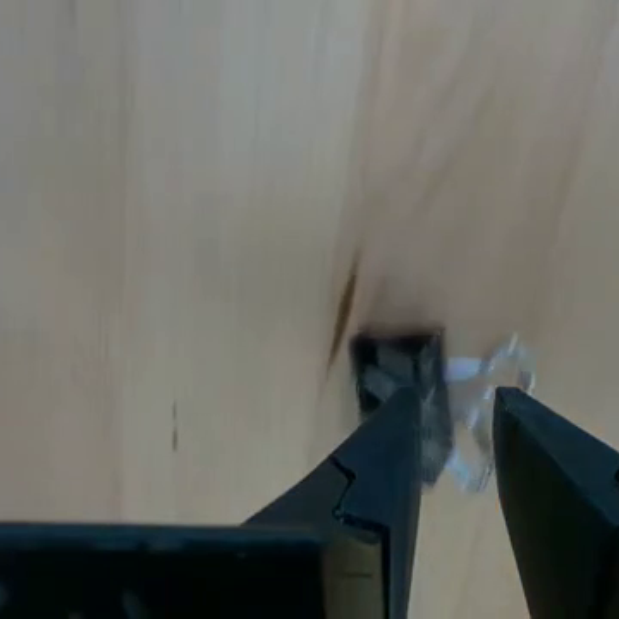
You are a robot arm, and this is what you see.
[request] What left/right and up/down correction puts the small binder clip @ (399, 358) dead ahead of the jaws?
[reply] Left 0.3 in and up 0.1 in
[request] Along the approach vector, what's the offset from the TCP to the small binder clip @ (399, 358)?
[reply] 0.8 in
